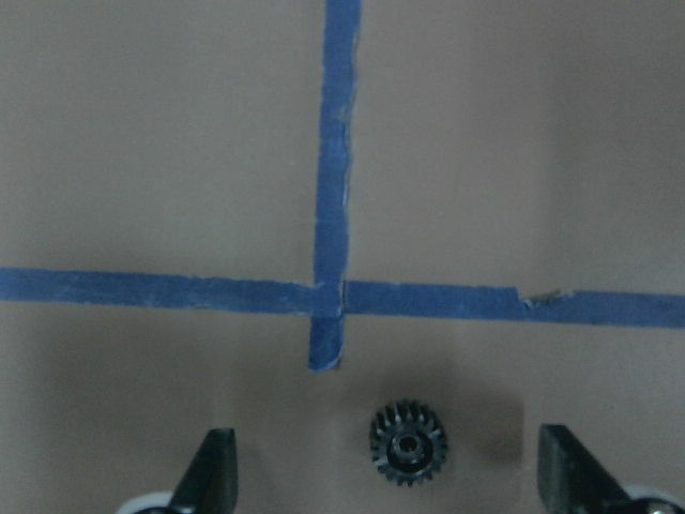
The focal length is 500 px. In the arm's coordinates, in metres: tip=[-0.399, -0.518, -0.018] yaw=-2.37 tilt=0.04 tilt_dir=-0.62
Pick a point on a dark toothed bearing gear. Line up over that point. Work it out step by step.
Dark toothed bearing gear: at (409, 443)
Going straight down, the gripper lands at: (383, 436)
Error right in the picture ≈ 0.007 m
Error up in the picture ≈ 0.004 m
Picture right, in the arm's axes = (cos(yaw), sin(yaw)) = (cos(-2.37), sin(-2.37)) = (-0.717, -0.697)
Picture up, in the arm's axes = (-sin(yaw), cos(yaw)) = (0.697, -0.717)
Move = error right · picture right + error up · picture up = 0.007 · (-0.717, -0.697) + 0.004 · (0.697, -0.717) = (-0.002, -0.008) m
Target = tip + move = (-0.399, -0.518) + (-0.002, -0.008) = (-0.401, -0.526) m
Distance to move = √((-0.002)² + (-0.008)²) = 0.008 m
Lined up before moving (within 0.02 m)? 0.008 < 0.02, so yes
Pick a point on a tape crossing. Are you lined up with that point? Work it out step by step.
Tape crossing: at (330, 295)
Going straight down, the gripper lands at: (383, 436)
Error right in the picture ≈ -0.015 m
Error up in the picture ≈ 0.048 m
Picture right, in the arm's axes = (cos(yaw), sin(yaw)) = (cos(-2.37), sin(-2.37)) = (-0.717, -0.697)
Picture up, in the arm's axes = (-sin(yaw), cos(yaw)) = (0.697, -0.717)
Move = error right · picture right + error up · picture up = -0.015 · (-0.717, -0.697) + 0.048 · (0.697, -0.717) = (0.044, -0.024) m
Target = tip + move = (-0.399, -0.518) + (0.044, -0.024) = (-0.355, -0.542) m
Distance to move = √(0.044² + (-0.024)²) = 0.050 m
Lined up (within 0.02 m)? 0.050 ≥ 0.02, so no
